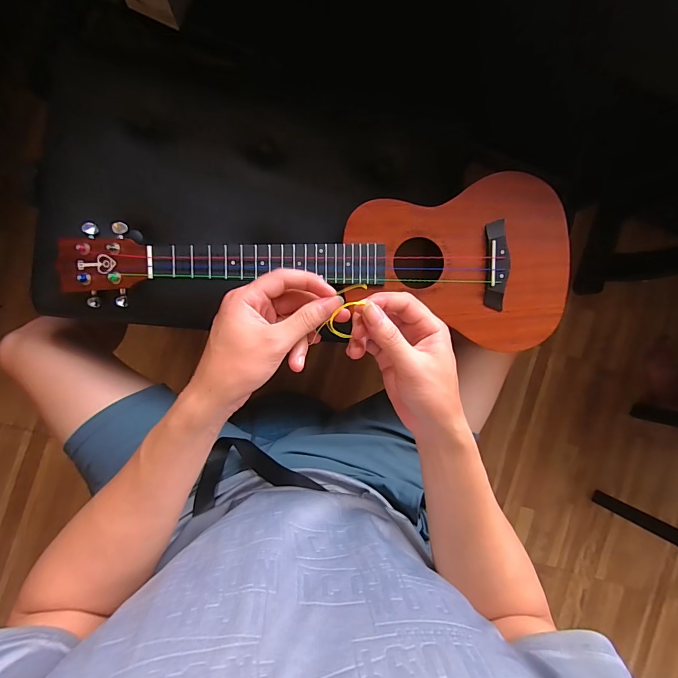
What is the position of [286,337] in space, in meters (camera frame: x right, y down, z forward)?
(-0.041, -0.002, 0.292)

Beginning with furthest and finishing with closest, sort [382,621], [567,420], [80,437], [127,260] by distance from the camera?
[567,420]
[80,437]
[127,260]
[382,621]

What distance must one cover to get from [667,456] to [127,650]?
1.653 m

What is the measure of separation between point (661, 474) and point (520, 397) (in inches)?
24.30

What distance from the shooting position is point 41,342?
20.59 inches

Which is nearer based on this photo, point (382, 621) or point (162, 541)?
point (382, 621)

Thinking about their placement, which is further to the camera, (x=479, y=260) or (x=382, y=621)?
(x=479, y=260)

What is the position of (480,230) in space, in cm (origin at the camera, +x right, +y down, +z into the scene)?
(16.8, -12.9, 44.7)

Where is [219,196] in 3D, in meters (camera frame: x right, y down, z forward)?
(-0.152, -0.181, 0.477)

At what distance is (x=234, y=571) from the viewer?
0.260m

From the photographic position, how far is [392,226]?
435mm

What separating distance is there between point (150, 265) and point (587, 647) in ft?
1.708

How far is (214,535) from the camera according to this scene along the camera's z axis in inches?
12.41

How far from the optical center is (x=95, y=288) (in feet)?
1.468

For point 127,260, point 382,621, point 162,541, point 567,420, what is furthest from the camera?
point 567,420

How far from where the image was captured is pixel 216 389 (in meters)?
0.283

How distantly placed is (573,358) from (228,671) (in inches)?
50.62

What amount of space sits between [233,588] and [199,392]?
0.436ft

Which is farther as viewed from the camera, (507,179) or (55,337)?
(55,337)

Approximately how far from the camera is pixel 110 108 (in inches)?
18.86

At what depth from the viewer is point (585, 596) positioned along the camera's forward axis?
4.026ft

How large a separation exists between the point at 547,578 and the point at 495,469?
0.426 metres

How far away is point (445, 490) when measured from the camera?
1.137 feet
